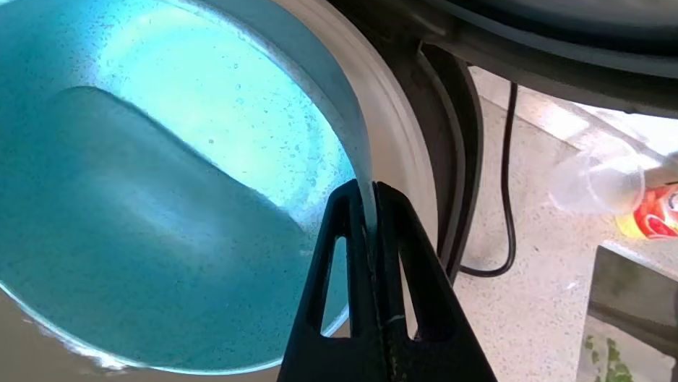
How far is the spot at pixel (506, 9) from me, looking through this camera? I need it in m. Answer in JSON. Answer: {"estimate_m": 0.204}
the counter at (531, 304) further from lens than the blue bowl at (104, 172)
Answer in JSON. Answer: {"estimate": true}
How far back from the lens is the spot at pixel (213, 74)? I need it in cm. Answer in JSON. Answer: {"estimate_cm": 14.9}
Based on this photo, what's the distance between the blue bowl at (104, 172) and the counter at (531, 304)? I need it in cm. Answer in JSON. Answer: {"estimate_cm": 44.4}
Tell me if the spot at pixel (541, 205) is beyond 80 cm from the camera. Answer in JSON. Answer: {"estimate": false}
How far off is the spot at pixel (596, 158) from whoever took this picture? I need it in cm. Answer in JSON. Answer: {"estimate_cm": 50.3}
